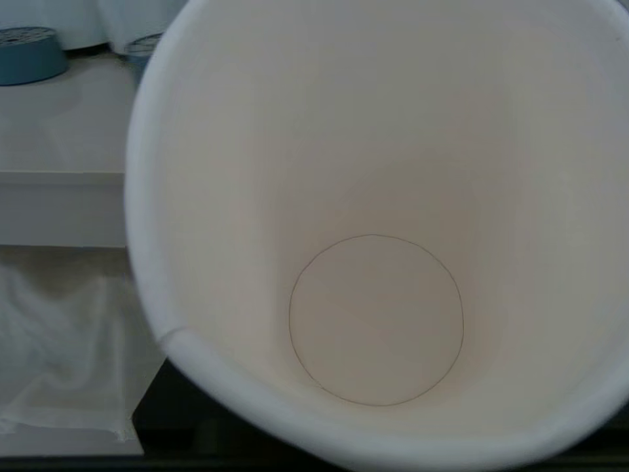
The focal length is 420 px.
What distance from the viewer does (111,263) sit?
720 mm

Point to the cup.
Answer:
(374, 217)

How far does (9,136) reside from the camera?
1.589 feet

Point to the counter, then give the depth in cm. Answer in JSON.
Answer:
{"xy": [14, 137], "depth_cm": 48.1}

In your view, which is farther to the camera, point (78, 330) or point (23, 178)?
point (78, 330)

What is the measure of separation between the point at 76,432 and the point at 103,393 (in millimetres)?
101

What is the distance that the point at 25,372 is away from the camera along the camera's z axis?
806 millimetres

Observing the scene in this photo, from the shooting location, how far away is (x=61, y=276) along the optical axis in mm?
731

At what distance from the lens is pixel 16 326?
75.9cm

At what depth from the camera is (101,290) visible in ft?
2.309

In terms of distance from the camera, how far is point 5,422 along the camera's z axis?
0.780 meters

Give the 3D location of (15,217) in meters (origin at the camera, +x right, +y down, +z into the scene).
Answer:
(-0.314, -0.020, 0.465)

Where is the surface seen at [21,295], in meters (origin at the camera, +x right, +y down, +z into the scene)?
(-0.483, 0.099, 0.729)

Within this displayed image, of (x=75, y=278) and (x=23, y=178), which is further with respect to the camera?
(x=75, y=278)

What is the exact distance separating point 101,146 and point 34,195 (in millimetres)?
80

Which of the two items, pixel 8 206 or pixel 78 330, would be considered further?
pixel 78 330

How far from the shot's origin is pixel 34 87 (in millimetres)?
603

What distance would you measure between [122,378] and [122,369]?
0.016 m

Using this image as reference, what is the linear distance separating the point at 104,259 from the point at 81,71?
0.962ft
